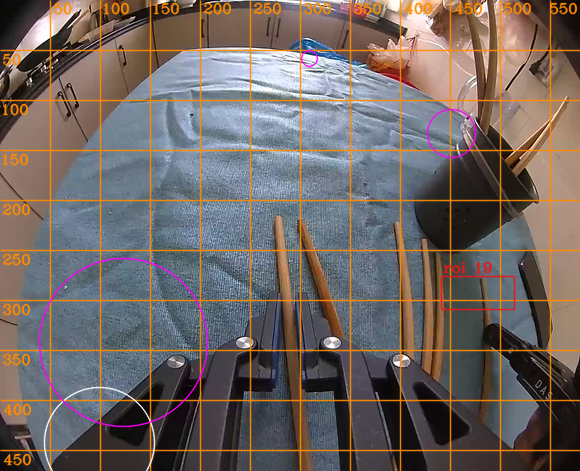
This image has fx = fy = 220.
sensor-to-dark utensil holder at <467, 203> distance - 12.3 centimetres.
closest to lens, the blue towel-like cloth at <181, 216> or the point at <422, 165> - The blue towel-like cloth at <181, 216>.
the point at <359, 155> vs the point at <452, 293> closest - The point at <452, 293>.
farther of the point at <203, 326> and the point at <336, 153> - The point at <336, 153>.
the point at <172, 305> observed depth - 11.6 centimetres.
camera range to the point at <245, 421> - 9.4 centimetres.
